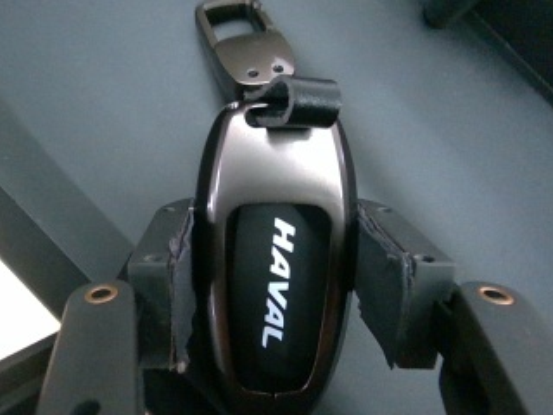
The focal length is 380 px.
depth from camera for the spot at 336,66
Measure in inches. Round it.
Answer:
The camera is 5 in from the spot at 336,66.
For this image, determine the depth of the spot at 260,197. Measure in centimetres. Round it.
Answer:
Estimated at 9 cm.
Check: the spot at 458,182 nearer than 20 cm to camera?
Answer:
Yes.
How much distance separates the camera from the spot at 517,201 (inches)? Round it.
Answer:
I'd estimate 5 in.
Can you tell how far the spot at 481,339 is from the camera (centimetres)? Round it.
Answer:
Maybe 6 cm.
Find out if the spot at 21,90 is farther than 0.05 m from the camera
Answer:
Yes.
